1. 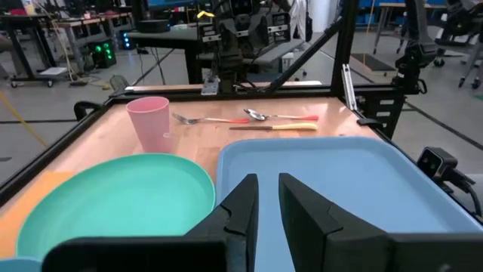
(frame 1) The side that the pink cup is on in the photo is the left.
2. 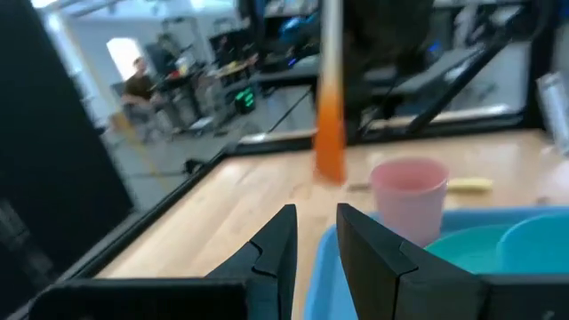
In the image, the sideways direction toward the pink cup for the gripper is right.
